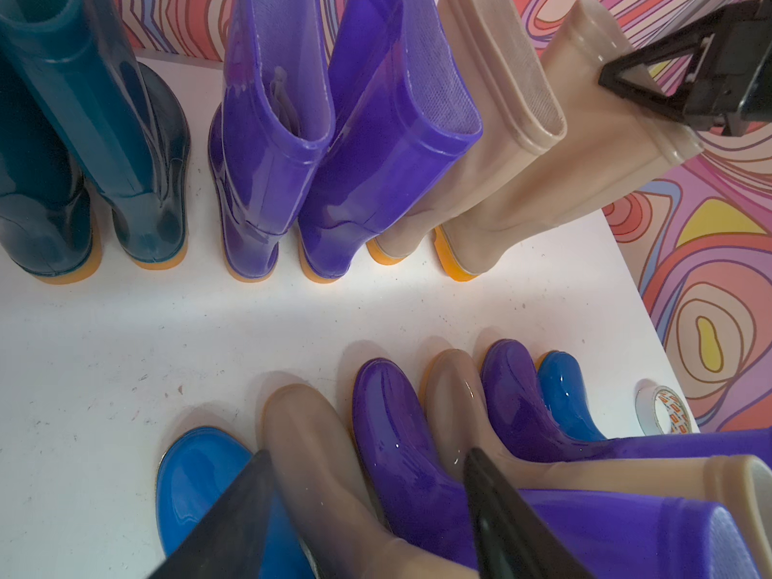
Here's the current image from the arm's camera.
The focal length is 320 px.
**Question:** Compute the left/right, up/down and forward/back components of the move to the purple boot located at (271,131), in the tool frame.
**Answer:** The gripper should go 1.7 inches left, 3.2 inches up and 3.7 inches forward.

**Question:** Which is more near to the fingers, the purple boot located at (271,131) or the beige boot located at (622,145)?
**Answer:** It's the purple boot that's closer.

